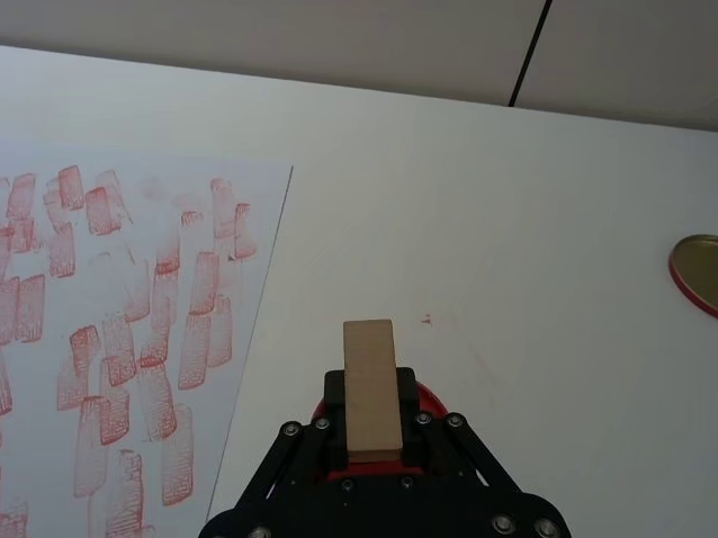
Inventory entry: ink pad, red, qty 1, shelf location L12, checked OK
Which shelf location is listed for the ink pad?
Shelf L12
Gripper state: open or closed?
Closed on a block
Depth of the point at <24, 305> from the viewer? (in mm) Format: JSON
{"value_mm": 230}
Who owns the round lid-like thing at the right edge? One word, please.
Unknown
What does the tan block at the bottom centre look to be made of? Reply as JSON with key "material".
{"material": "wood"}
